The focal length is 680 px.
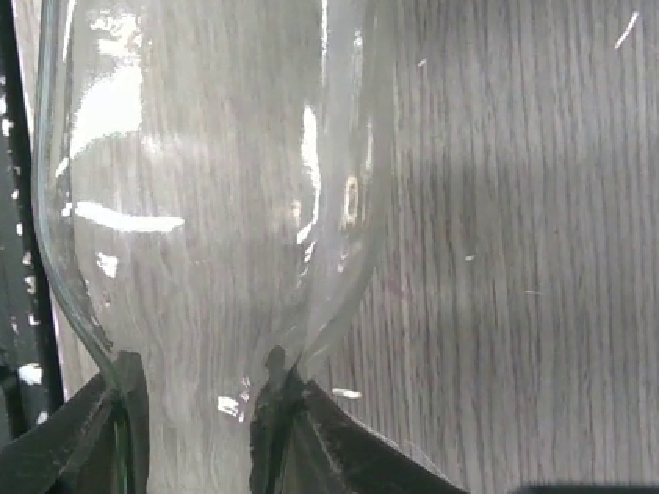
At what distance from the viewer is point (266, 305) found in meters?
0.190

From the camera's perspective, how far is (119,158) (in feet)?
0.637

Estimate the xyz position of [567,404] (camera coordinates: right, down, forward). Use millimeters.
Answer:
(67, 46, 205)

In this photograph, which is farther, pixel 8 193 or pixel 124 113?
pixel 8 193

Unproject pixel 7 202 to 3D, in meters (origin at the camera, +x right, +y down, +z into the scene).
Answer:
(-0.108, -0.016, 0.215)

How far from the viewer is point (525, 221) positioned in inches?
7.95

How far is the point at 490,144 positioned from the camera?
0.201 metres

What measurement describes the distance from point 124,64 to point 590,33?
127mm

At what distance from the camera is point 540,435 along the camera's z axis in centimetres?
20.6

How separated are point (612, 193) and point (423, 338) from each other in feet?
0.210

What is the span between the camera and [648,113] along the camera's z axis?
19.7cm

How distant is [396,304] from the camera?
0.679 ft

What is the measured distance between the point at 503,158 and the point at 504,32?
3.4cm

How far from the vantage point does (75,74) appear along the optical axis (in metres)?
0.199

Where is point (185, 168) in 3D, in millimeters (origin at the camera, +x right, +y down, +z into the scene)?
(-41, -22, 191)

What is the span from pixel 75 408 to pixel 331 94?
118 mm

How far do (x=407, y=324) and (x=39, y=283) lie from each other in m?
0.121

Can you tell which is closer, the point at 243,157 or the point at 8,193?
the point at 243,157

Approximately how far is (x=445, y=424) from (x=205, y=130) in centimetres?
11.2

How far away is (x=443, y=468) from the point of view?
0.688 feet

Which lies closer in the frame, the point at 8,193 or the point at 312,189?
the point at 312,189
